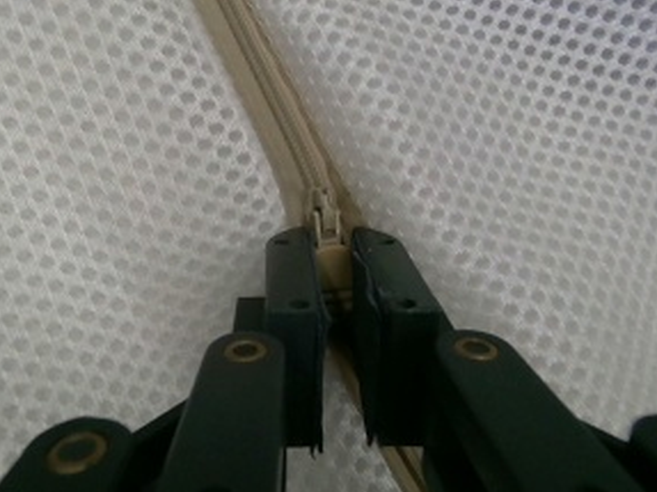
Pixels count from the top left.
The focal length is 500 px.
Comparing how far point (367, 264) and point (472, 193) are from the camera, the nearer is point (367, 264).
Comparing how far point (168, 426) and the zipper at pixel (259, 88) are from the camera, the nearer is point (168, 426).
The camera's distance to point (321, 179) comes out to 10.1 cm.
A string stretched from the zipper at pixel (259, 88) to point (168, 426) would measure 6.7 cm.
